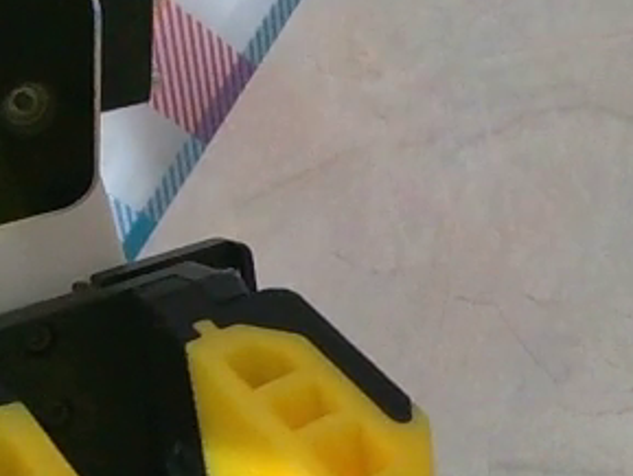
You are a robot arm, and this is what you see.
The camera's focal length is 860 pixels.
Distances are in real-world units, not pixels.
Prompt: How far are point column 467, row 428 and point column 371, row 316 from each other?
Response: 10.6 centimetres

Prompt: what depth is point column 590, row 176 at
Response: 44.9 centimetres

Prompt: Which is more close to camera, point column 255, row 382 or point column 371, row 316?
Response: Point column 255, row 382

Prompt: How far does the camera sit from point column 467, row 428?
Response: 42.8 centimetres

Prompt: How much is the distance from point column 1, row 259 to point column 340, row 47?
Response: 53.0 centimetres

